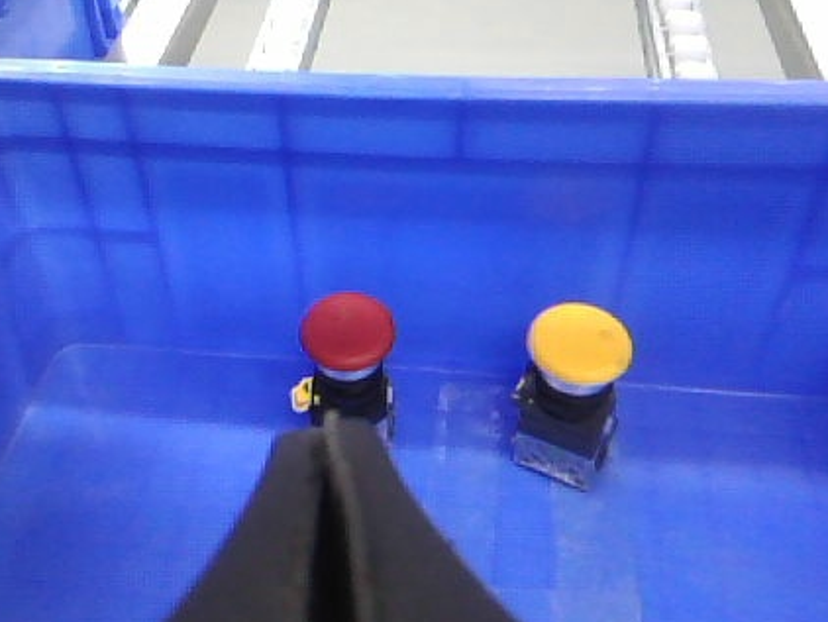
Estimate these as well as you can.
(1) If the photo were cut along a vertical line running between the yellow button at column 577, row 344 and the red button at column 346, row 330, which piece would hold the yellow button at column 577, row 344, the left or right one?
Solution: right
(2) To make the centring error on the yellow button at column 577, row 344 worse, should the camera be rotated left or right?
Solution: left
